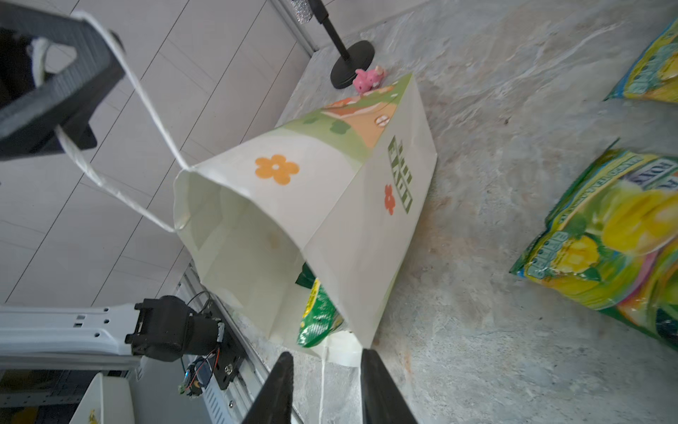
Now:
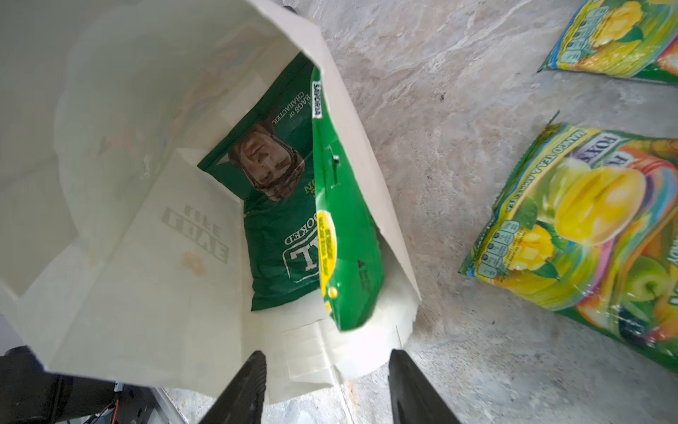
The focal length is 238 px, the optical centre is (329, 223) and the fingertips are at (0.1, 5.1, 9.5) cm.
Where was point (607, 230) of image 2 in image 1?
[653, 243]
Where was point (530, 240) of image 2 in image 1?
[577, 248]
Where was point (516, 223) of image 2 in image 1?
[566, 233]
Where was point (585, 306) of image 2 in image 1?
[625, 306]
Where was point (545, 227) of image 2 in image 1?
[592, 238]
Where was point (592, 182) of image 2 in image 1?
[642, 202]
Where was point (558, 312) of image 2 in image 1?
[602, 312]
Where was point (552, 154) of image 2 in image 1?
[607, 176]
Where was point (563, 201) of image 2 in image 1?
[612, 217]
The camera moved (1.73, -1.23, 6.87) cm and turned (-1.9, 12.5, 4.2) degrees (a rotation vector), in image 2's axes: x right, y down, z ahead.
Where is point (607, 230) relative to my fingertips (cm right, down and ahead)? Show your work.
In image 1: (653, 243)
Lens distortion: small
Without the rotation = (653, 243) rotated by (1.9, -12.5, -4.2) degrees = (537, 215)
Parallax in x = 537 - 607 = -70 px
Pixels from centre = 537 - 329 = 208 px
Depth = (focal length × move right - pixels from centre × move ahead) / parallax = (238 × 1.73 - 208 × 6.87) / (-70) = (411.74 - 1428.96) / (-70) = -1017.22 / (-70) = 14.5 cm
Right of the camera ≈ 17.1 cm
Down from the camera ≈ 0.3 cm
From the fingertips = (right, down, depth) - fingertips = (17.1, 0.3, 14.5) - (0.1, 5.1, 9.5) = (17.0, -4.8, 5.0) cm
Between the fingers? no
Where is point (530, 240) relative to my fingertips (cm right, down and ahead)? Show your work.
In image 1: (577, 248)
Lens distortion: small
Without the rotation = (577, 248) rotated by (1.9, -12.5, -4.2) degrees = (488, 223)
Parallax in x = 488 - 530 = -42 px
Pixels from centre = 488 - 329 = 159 px
Depth = (focal length × move right - pixels from centre × move ahead) / parallax = (238 × 1.73 - 159 × 6.87) / (-42) = (411.74 - 1092.33) / (-42) = -680.59 / (-42) = 16.2 cm
Right of the camera ≈ 13.8 cm
Down from the camera ≈ 1.0 cm
From the fingertips = (right, down, depth) - fingertips = (13.8, 1.0, 16.2) - (0.1, 5.1, 9.5) = (13.7, -4.1, 6.7) cm
Between the fingers? no
